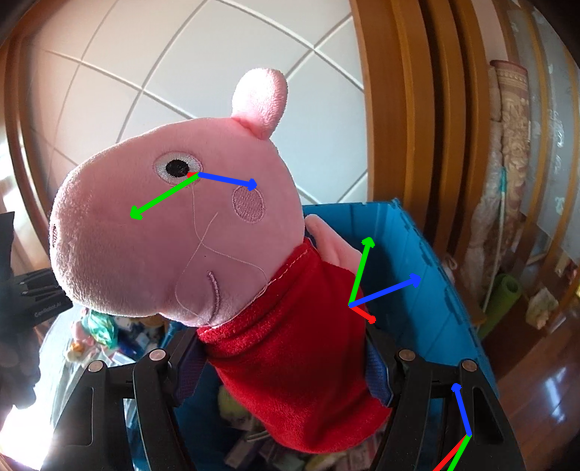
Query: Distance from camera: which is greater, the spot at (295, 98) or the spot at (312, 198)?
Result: the spot at (312, 198)
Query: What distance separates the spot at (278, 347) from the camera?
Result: 9.0 centimeters
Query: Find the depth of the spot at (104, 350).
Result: 49.3 centimeters
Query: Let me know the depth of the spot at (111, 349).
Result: 50.6 centimeters
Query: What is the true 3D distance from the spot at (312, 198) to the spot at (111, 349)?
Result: 84.6 centimeters
